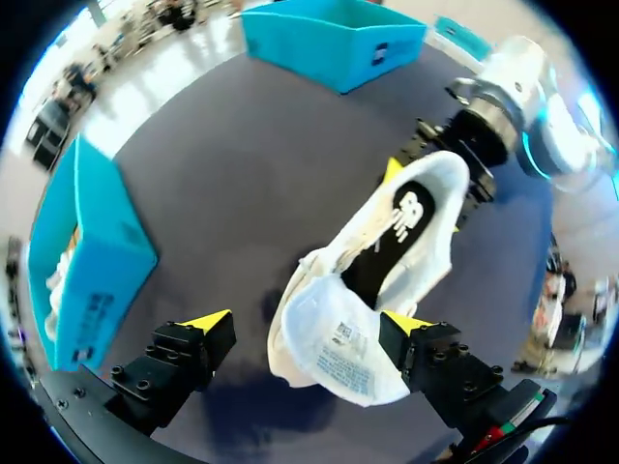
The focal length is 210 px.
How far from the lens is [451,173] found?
0.527 ft

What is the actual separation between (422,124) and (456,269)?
0.207 metres

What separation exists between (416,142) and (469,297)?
24.0 cm

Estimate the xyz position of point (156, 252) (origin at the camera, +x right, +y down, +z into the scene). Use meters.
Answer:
(-0.227, 0.024, 0.244)

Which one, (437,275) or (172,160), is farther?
(172,160)

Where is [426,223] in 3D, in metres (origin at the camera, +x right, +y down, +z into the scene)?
(0.139, -0.015, 0.213)

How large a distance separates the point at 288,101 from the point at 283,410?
483 millimetres

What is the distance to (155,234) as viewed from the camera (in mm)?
250

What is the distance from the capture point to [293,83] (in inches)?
12.37

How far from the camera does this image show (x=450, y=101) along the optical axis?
1.057 ft

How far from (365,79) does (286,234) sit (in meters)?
0.342

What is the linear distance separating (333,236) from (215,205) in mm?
165

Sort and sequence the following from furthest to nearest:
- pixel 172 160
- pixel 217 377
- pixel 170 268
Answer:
pixel 172 160 > pixel 170 268 > pixel 217 377

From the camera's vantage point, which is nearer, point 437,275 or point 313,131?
point 437,275

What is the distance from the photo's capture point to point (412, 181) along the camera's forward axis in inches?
8.74

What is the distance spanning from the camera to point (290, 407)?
0.662ft

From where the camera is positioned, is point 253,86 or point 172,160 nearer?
point 172,160

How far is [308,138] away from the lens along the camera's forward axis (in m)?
0.283

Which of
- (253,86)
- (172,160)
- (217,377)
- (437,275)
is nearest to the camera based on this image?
(437,275)

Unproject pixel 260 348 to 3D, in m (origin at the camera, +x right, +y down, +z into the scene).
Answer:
(-0.058, 0.138, 0.221)

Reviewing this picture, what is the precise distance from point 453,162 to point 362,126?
0.601 ft

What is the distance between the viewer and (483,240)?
0.251 m

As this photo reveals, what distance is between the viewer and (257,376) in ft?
0.696
